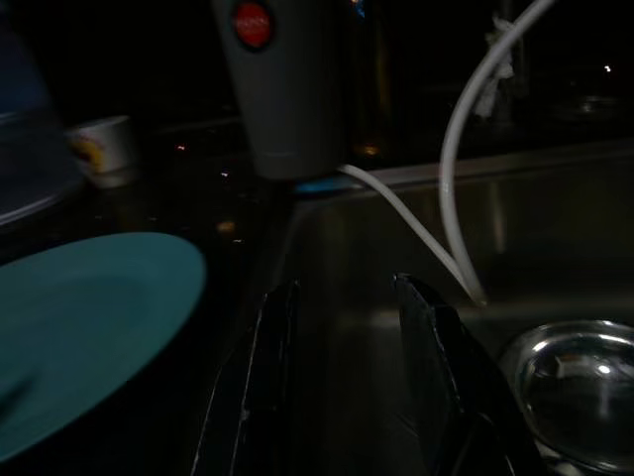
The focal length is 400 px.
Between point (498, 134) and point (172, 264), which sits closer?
point (172, 264)

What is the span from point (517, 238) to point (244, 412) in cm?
45.9

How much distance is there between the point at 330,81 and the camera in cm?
40.2

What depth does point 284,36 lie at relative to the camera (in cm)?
36.1

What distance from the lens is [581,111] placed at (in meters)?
0.449

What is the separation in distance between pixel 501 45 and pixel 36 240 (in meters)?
0.469

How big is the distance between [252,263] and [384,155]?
0.776ft

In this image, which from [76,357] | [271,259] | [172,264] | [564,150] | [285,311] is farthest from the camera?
[564,150]

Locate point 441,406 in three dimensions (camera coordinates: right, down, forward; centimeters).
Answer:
(2.2, 3.0, 7.1)

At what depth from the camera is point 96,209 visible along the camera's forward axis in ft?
1.504

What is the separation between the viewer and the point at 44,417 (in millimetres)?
179

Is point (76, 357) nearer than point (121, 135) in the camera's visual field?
Yes

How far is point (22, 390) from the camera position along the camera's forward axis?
20.7cm

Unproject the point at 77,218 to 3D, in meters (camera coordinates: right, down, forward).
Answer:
(-0.264, -0.016, 0.442)

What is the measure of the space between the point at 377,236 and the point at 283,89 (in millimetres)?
189

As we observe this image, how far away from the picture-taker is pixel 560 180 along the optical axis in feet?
1.407

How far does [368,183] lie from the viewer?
0.441m

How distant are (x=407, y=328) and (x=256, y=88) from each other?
13.53 inches

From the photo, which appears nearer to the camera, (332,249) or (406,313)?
(406,313)

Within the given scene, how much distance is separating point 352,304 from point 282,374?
41.2cm

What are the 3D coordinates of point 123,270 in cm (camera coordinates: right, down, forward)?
(-14.0, 2.7, 29.0)

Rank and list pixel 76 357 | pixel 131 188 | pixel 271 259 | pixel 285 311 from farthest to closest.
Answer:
1. pixel 131 188
2. pixel 271 259
3. pixel 76 357
4. pixel 285 311

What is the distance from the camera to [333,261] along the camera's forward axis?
0.455 m
